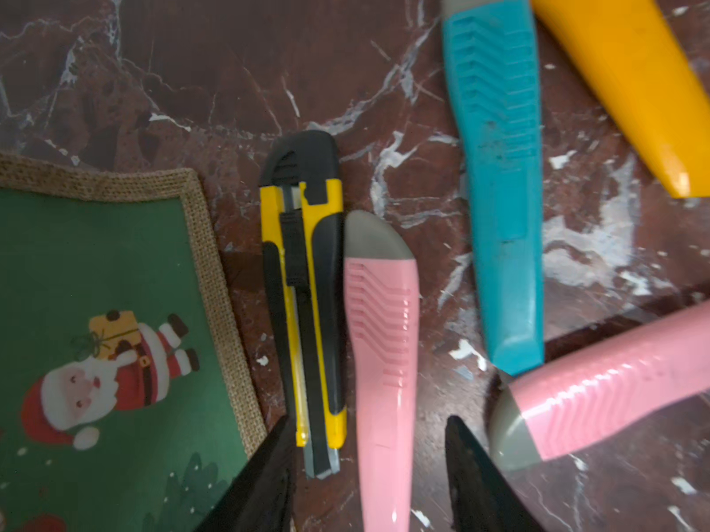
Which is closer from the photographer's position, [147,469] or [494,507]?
[494,507]

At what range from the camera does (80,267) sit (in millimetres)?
132

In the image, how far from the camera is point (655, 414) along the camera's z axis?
12.0 centimetres

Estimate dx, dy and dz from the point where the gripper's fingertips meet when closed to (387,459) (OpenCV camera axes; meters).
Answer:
(0.009, 0.037, 0.048)

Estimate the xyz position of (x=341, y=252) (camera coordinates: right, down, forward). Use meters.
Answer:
(-0.006, -0.006, 0.138)

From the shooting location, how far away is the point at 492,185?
0.12 m

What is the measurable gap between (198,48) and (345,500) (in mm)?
239

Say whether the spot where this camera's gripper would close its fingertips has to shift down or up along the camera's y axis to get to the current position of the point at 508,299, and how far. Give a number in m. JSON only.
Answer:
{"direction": "up", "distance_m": 0.037}

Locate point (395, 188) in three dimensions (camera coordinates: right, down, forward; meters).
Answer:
(0.020, -0.035, 0.141)

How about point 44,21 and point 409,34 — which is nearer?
point 409,34

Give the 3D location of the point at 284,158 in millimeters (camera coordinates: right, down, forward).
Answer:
(-31, -45, 135)

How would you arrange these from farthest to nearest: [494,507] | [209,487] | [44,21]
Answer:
[44,21], [209,487], [494,507]

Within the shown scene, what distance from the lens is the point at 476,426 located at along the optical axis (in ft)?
0.46

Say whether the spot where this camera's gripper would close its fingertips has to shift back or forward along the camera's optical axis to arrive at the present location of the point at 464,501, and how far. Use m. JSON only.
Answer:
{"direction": "back", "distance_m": 0.019}

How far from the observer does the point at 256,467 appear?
0.07 metres

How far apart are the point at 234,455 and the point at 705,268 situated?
9.21 inches

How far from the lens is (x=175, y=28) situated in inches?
6.37

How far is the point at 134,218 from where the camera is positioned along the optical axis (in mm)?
155

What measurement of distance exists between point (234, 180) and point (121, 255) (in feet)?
0.20

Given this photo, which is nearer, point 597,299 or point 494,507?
point 494,507

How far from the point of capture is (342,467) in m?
0.16

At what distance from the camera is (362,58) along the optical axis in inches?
5.44

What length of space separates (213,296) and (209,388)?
0.150 feet

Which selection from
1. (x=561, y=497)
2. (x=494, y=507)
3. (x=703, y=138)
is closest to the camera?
(x=494, y=507)

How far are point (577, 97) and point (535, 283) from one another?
74mm

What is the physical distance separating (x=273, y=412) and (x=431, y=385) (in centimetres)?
8.9

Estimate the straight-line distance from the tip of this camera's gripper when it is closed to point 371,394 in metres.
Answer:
0.04
